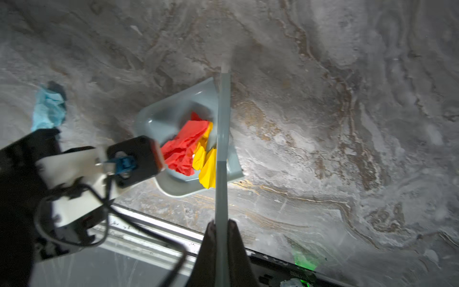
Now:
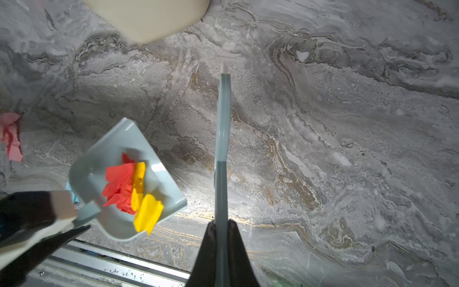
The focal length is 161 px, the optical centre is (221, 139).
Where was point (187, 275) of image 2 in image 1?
[201, 237]
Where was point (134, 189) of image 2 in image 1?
moved
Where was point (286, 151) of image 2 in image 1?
[362, 113]
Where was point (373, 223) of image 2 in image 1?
[432, 213]
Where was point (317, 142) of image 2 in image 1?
[412, 106]
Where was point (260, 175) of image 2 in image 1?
[315, 141]
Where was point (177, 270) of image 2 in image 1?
[188, 230]
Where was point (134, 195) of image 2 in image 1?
moved
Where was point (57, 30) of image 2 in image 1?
out of view
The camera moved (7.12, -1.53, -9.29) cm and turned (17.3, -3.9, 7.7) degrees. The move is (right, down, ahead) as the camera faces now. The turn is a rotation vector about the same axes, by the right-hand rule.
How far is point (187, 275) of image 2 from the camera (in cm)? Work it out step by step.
Same point in image 1: (201, 237)
Lens distortion: small, but non-square pixels can throw off triangulation
Depth ≈ 30.0 cm
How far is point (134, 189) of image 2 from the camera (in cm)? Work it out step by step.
Same point in image 1: it moved, so can't triangulate
Depth ≈ 20.9 cm
